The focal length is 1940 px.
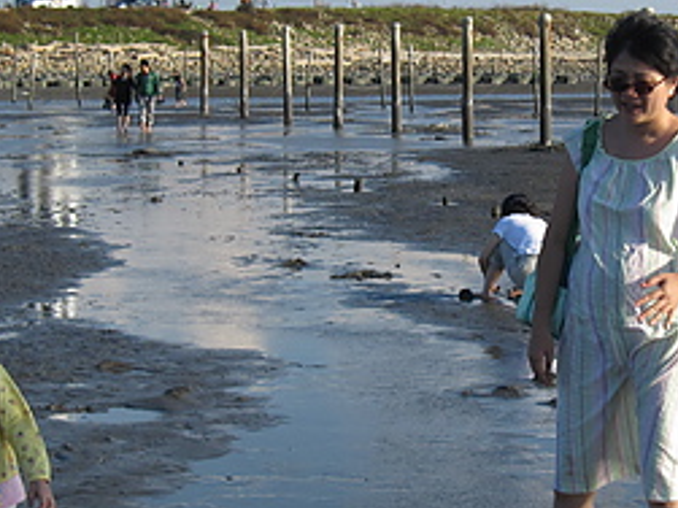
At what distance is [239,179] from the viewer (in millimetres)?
28167

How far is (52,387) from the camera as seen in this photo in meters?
11.0

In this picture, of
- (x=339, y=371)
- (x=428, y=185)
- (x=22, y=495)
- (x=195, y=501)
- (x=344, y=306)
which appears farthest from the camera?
(x=428, y=185)

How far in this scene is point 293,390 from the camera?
10.8 m

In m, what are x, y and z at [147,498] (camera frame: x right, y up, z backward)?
(-0.81, -1.04, -8.30)

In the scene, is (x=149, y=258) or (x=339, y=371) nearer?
(x=339, y=371)

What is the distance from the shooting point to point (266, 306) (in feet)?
46.9

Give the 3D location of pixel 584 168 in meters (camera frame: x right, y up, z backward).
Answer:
(0.77, 0.27, -6.04)

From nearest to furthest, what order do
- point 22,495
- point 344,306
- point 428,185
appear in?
1. point 22,495
2. point 344,306
3. point 428,185

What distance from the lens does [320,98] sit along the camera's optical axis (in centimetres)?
6871

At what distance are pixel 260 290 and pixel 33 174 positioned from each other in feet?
50.5

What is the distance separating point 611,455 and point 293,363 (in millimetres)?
5843

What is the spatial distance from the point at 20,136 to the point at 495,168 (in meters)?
16.7

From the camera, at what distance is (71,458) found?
909 cm

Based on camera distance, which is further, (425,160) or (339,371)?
(425,160)

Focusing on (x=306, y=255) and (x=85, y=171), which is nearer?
(x=306, y=255)

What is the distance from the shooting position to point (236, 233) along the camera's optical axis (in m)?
19.9

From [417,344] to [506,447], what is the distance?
3229mm

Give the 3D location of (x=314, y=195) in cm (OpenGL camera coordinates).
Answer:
(-31, 74, -2479)

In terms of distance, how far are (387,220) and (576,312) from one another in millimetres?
15079

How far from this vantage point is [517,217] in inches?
514

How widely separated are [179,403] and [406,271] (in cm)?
604

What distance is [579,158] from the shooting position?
6047 mm
